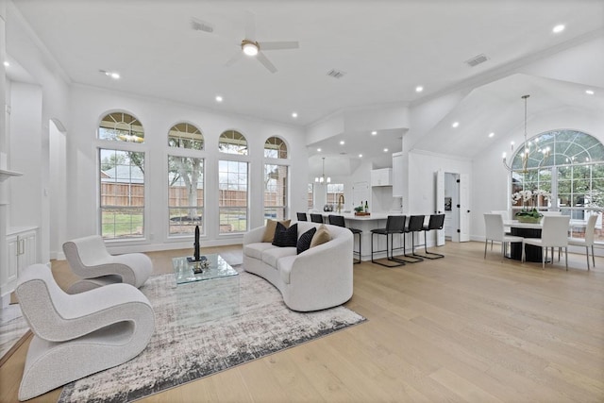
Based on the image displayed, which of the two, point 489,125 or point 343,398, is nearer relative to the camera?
point 343,398

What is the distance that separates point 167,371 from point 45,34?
4.81m

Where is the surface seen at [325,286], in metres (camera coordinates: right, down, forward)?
(0.25, 0.93, 2.79)

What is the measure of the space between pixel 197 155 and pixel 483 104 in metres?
6.83

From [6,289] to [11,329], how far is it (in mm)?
982

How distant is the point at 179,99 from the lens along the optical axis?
6000mm

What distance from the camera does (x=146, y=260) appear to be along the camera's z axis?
3.57 meters

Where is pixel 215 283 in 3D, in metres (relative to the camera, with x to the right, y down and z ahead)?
(-0.93, 0.88, 2.74)

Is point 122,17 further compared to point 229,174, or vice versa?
point 229,174

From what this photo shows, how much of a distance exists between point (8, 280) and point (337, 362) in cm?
404

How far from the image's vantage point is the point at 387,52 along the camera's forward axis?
158 inches

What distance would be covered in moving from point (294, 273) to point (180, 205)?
474 cm

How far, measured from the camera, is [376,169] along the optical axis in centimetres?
1026

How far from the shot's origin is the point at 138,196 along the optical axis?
231 inches

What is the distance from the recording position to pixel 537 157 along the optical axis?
6773 millimetres

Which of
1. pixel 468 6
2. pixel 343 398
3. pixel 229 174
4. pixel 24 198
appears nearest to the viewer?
pixel 343 398

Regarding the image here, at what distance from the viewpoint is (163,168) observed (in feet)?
19.8

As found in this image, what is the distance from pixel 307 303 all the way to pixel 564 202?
293 inches

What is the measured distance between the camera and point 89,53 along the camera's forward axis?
4113 mm

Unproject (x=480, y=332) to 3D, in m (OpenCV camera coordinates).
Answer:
(1.67, 1.22, 2.38)

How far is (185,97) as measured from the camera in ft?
19.3

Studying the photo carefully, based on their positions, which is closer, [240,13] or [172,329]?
[172,329]

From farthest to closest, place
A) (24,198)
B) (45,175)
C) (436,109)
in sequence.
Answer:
(436,109) > (45,175) > (24,198)
